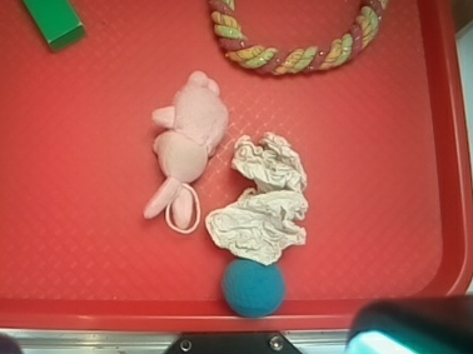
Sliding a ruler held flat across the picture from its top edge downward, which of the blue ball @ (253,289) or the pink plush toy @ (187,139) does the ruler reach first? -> The pink plush toy.
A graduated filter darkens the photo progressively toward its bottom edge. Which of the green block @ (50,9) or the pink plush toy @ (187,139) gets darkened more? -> The pink plush toy.
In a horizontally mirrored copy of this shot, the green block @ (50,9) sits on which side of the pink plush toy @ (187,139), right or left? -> Right.
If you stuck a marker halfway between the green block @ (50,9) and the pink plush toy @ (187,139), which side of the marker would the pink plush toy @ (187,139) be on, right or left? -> Right.
